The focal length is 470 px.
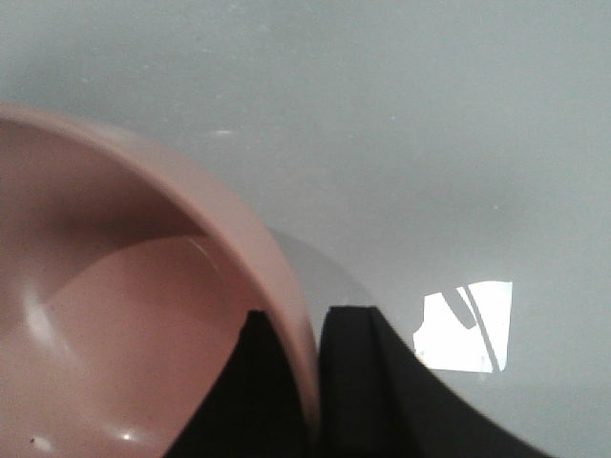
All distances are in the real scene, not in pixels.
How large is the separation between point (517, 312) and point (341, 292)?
6.3 centimetres

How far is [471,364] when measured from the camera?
0.172 meters

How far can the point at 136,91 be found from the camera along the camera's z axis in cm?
17.1

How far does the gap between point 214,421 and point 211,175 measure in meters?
0.110

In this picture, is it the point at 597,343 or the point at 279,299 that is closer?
the point at 279,299

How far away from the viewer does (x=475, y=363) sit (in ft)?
0.564

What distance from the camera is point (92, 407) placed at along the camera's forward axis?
0.504 feet

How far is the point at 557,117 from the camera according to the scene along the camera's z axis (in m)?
0.158

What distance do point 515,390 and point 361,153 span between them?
0.336ft

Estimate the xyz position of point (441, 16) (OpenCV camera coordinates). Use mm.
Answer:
(47, -68, 159)

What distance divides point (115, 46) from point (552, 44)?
0.150 metres

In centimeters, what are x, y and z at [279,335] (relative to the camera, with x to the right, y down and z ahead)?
(-0.5, 2.5, 10.0)

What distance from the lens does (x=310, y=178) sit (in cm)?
16.6

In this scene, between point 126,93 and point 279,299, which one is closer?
point 279,299

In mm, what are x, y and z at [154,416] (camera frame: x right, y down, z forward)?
(-49, 65, 155)

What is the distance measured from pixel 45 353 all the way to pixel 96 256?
3.5cm

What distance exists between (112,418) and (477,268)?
0.437ft

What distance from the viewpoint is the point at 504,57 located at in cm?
15.8

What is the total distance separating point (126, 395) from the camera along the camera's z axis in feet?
0.511

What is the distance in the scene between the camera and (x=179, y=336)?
0.515 ft
